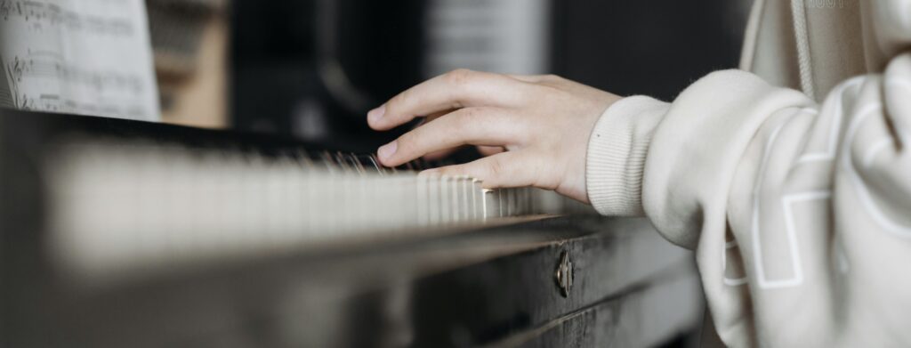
From where this photo was taken, how far away is the ribbed cuff? Give it in metres. No need to be exact. Just the number.
0.77
